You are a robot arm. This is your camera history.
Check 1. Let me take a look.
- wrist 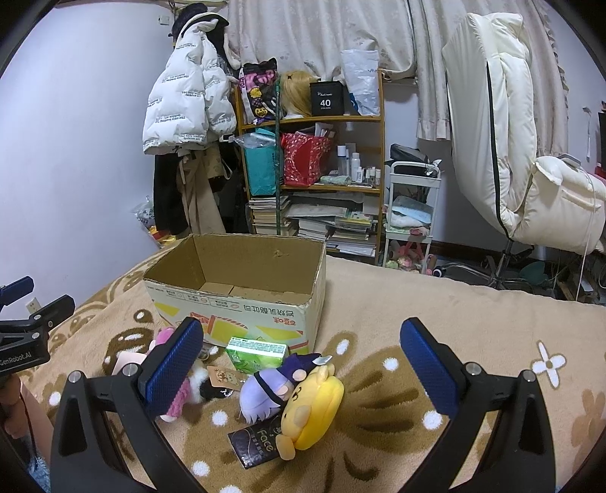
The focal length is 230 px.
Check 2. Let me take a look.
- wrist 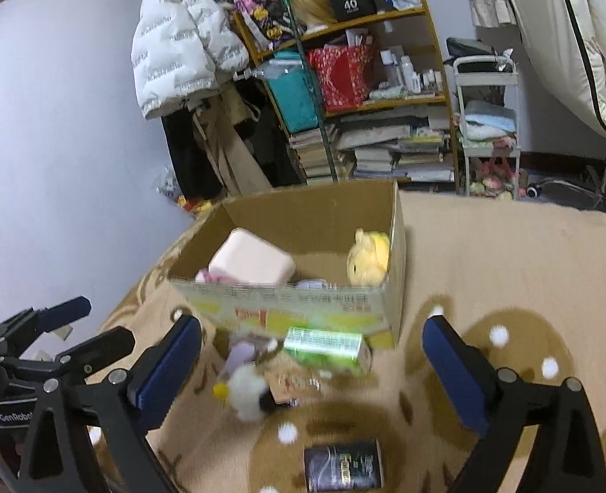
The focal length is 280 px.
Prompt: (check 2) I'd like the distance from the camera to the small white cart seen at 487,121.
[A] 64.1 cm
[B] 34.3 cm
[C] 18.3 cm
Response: [A]

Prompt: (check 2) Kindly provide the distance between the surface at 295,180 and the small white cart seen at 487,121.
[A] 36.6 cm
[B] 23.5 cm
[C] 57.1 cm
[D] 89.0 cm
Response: [D]

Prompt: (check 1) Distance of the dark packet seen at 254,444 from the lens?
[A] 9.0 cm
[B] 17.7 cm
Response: [B]

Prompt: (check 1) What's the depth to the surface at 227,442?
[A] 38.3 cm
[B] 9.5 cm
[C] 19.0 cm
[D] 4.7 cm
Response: [C]

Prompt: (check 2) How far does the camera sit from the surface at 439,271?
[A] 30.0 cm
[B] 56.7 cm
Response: [A]

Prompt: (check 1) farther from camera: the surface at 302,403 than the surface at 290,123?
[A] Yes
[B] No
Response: [B]

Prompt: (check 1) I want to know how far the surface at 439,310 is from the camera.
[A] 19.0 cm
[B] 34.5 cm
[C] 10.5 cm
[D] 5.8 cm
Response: [B]

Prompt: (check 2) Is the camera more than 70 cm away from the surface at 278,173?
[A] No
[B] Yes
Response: [B]

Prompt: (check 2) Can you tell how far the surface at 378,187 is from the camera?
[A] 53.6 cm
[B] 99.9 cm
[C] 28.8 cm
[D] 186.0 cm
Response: [C]

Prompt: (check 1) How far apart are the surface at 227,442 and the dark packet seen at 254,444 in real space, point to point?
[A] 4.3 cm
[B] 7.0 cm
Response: [A]

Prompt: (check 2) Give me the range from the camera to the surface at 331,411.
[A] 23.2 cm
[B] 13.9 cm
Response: [A]

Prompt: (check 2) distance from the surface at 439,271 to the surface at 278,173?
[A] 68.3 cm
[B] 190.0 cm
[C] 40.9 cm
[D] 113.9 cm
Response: [D]

